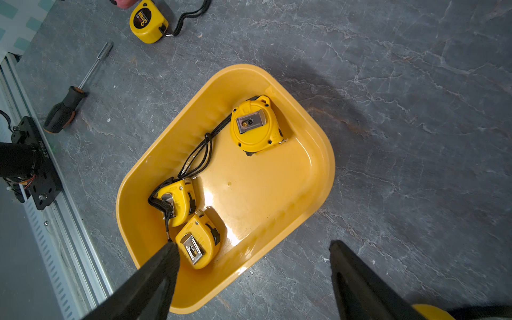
[INFO] the screwdriver seen at (x=72, y=102) left/right of gripper: Left
[INFO] the yellow-orange storage box seen at (x=263, y=188) forward distance from tips along the tool axis: 12.8 centimeters
[INFO] the yellow-orange storage box seen at (x=263, y=188) sideways correction: Right 1.2 centimeters
